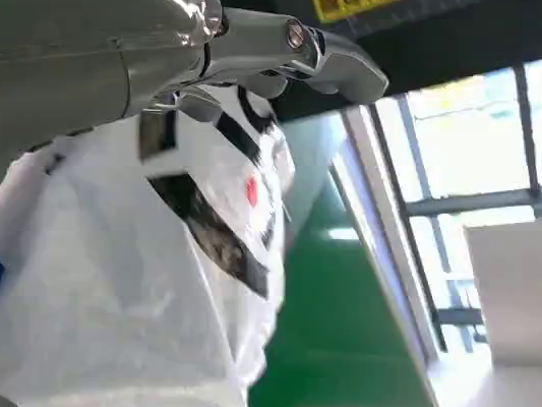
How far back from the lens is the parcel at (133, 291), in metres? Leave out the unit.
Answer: 0.215
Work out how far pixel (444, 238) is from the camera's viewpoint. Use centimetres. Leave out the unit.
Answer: 202.5
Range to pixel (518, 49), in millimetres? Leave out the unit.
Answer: 264
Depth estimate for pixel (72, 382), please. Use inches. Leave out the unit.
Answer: 7.5
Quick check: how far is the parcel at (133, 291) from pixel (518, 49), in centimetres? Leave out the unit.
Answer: 26.5
